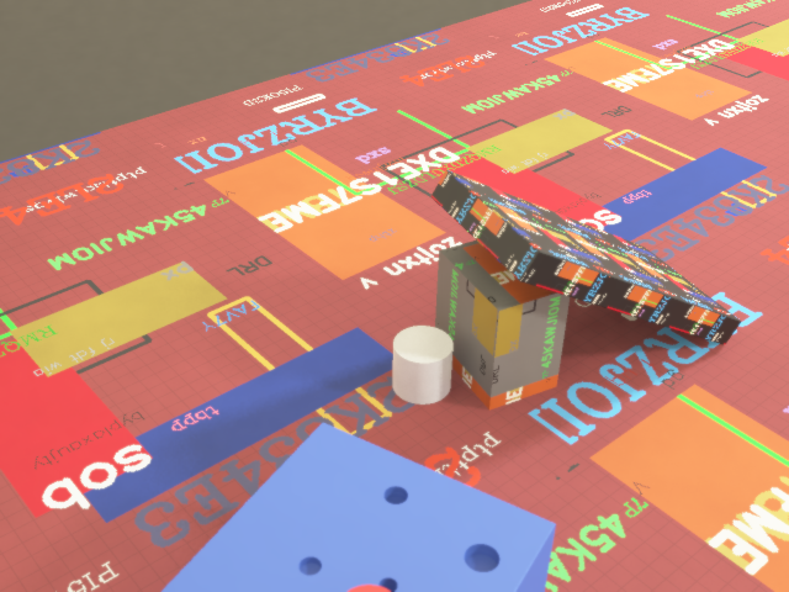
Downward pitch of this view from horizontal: 36°
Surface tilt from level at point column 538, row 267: 89°
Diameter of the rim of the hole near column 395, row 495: 0.9cm
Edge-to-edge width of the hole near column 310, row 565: 0.8cm
